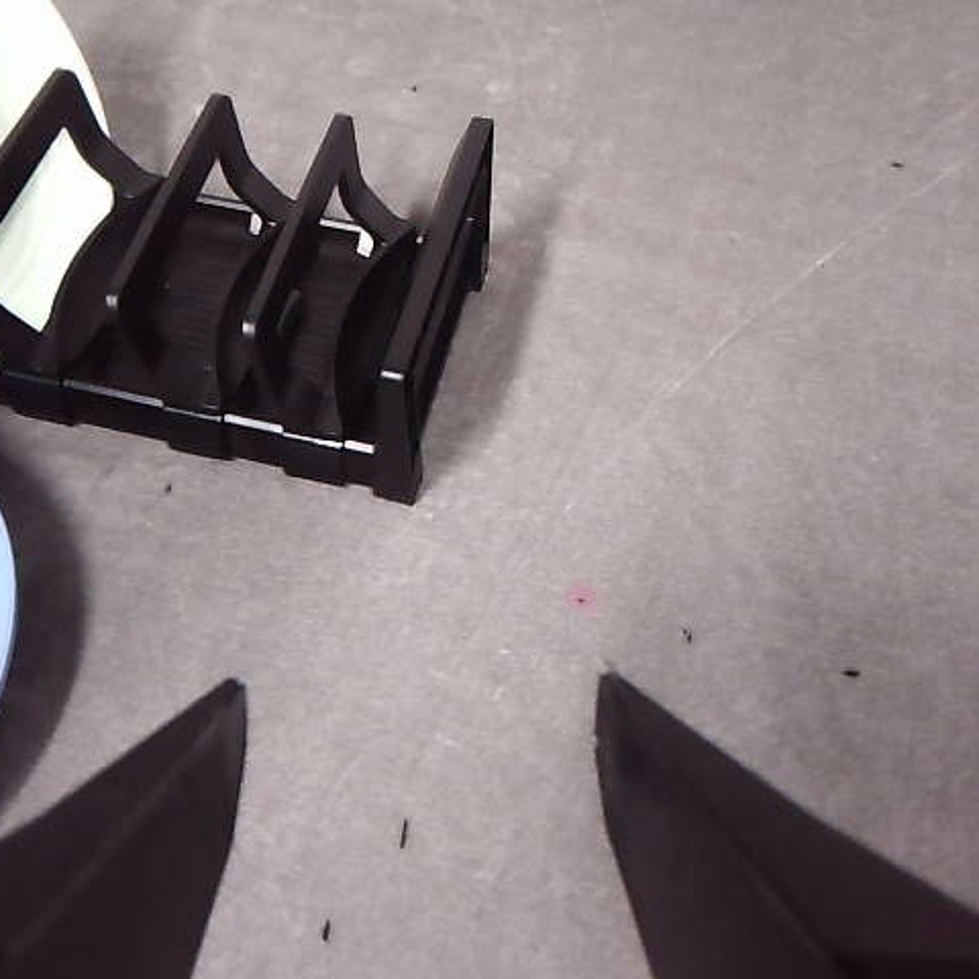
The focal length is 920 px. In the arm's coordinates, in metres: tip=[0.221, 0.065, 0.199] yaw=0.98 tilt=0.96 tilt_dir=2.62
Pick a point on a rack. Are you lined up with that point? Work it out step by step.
Rack: at (251, 327)
Spot straight below the gripper: (471, 921)
Offset right in the image ≈ -0.061 m
Offset up in the image ≈ 0.157 m
Image right, in the arm's axes = (cos(yaw), sin(yaw)) = (cos(0.98), sin(0.98)) = (0.557, 0.830)
Image up, in the arm's axes = (-sin(yaw), cos(yaw)) = (-0.830, 0.557)
Move = offset right × image right + offset up × image up = -0.061 × (0.557, 0.830) + 0.157 × (-0.830, 0.557) = (-0.164, 0.037) m
New position = tip + move = (0.221, 0.065) + (-0.164, 0.037) = (0.057, 0.102) m
Length of the move = √((-0.164)² + 0.037²) = 0.168 m
Lined up (within 0.02 m)? 0.168 ≥ 0.02, so no
